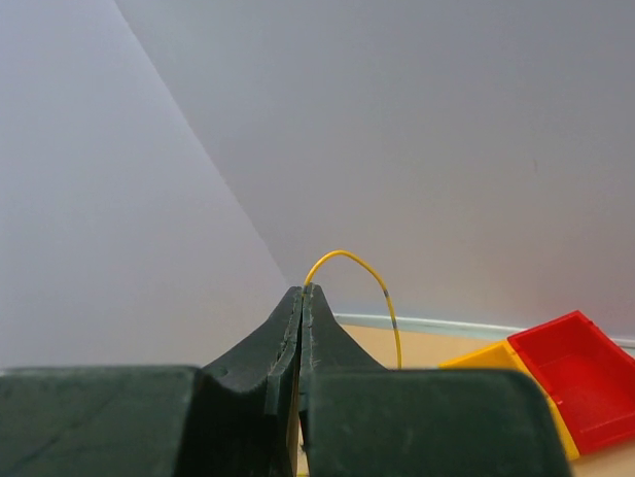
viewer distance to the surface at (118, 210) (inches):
30.6
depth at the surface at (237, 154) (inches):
35.1
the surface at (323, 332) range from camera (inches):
3.9
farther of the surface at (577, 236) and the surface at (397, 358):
surface at (397, 358)
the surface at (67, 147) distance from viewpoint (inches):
28.3
